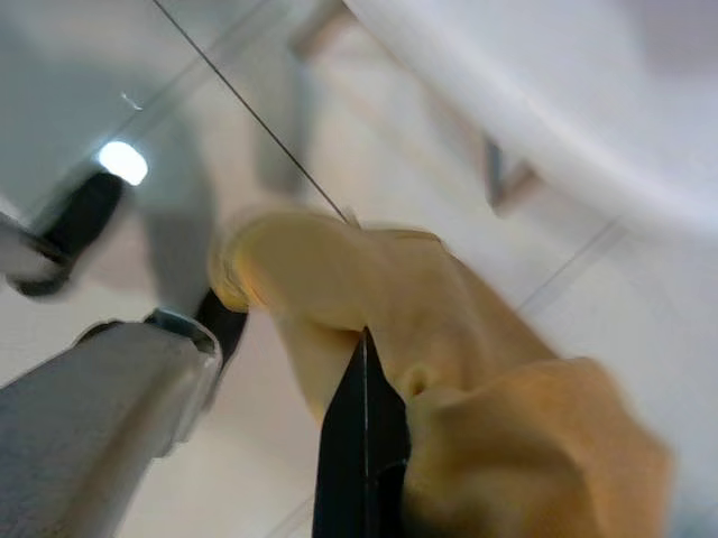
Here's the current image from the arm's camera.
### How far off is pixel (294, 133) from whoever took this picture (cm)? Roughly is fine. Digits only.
62

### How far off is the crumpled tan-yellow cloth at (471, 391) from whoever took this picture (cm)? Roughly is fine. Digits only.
8

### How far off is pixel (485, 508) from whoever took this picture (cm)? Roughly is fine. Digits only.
6

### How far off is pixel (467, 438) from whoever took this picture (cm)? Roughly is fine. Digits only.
7

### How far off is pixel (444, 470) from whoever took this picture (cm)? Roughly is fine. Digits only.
7

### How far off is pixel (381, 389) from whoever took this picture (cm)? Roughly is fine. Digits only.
8

